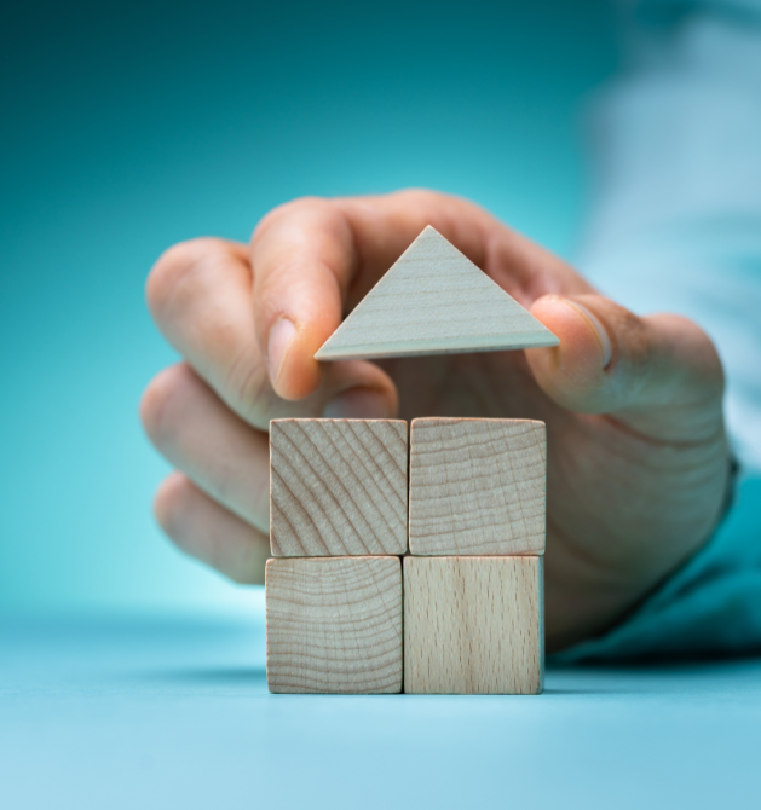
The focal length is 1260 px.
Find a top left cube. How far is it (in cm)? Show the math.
Location: (338, 487)
Endpoints: (270, 544), (407, 428)
Apparent size = √((407 - 270)² + (544 - 428)²) = 180 px
True size ≈ 3.3 cm
Depth = focal length · true size / apparent size = 1260 · 3.3 / 180 = 23.1 cm
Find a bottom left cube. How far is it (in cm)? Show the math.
Location: (334, 624)
Endpoints: (311, 557), (358, 692)
Apparent size = √((358 - 311)² + (692 - 557)²) = 143 px
True size ≈ 2.6 cm
Depth = focal length · true size / apparent size = 1260 · 2.6 / 143 = 22.9 cm
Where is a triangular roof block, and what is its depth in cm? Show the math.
Location: (433, 311)
Endpoints: (327, 340), (532, 316)
Apparent size = √((532 - 327)² + (340 - 316)²) = 206 px
True size ≈ 3.9 cm
Depth = focal length · true size / apparent size = 1260 · 3.9 / 206 = 23.9 cm
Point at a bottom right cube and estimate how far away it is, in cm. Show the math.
Location: (473, 625)
Endpoints: (404, 613), (543, 637)
Apparent size = √((543 - 404)² + (637 - 613)²) = 141 px
True size ≈ 2.6 cm
Depth = focal length · true size / apparent size = 1260 · 2.6 / 141 = 23.2 cm
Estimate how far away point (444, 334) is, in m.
0.236
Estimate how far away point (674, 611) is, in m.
0.339
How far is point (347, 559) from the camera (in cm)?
23.1
